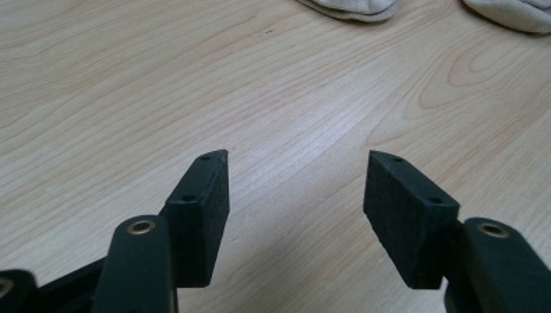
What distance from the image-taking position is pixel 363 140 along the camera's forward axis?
16.5 centimetres

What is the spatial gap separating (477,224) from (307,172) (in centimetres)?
9.1

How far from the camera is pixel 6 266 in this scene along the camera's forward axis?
0.12m

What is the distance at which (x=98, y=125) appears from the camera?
165 mm

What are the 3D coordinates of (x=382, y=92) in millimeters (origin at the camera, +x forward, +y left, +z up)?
(184, -65, 38)

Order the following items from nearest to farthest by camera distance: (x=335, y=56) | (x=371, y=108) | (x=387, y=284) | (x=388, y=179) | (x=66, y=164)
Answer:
(x=388, y=179) < (x=387, y=284) < (x=66, y=164) < (x=371, y=108) < (x=335, y=56)

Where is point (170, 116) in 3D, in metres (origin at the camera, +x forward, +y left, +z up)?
(0.169, 0.059, 0.022)

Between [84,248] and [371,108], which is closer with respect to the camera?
[84,248]

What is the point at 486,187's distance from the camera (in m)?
0.15

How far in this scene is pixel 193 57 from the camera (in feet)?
0.64

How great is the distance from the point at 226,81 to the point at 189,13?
0.251 feet

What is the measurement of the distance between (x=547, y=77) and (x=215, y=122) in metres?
0.21

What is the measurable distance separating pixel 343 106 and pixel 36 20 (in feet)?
0.73

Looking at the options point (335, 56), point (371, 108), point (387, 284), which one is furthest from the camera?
point (335, 56)

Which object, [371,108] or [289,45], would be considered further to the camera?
[289,45]

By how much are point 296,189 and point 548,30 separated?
216 millimetres

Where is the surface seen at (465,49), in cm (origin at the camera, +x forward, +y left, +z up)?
(20.8, -12.9, 7.3)

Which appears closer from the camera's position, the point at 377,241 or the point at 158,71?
the point at 377,241

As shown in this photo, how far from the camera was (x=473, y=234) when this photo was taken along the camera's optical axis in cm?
6.4

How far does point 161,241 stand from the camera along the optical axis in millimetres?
63

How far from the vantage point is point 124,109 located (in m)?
0.17

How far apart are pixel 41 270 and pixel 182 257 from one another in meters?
0.09

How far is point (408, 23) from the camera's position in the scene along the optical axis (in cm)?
22.1
